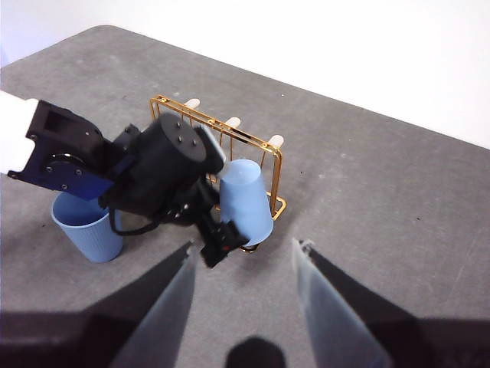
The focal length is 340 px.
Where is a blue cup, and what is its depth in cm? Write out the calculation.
Pixel: (243, 202)
Edges: (233, 160), (252, 245)
Apparent size = √((252 − 233)² + (245 − 160)²) = 87 px
True size ≈ 11.4 cm
Distance from the camera = focal length × true size / apparent size = 340 × 11.4 / 87 = 44.6 cm
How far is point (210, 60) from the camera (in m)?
0.934
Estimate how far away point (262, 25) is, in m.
0.821
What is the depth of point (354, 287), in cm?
9.5
